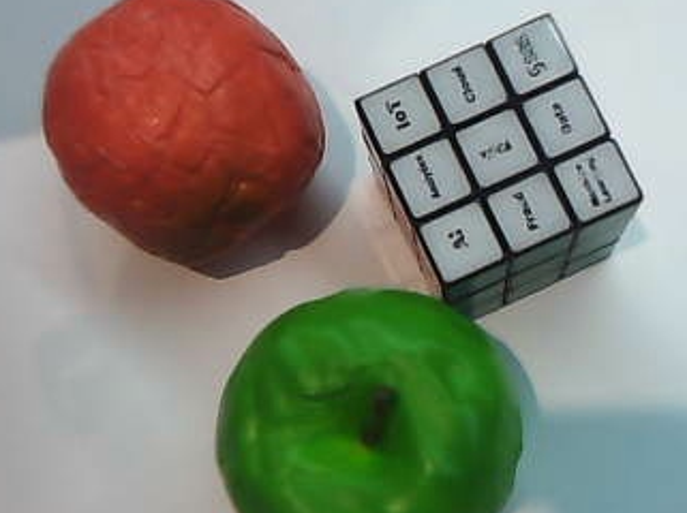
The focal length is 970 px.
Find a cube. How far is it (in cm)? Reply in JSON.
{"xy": [497, 161], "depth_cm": 25.0}
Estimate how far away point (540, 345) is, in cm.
30.2
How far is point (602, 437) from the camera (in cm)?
29.7
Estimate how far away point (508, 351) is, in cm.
30.2
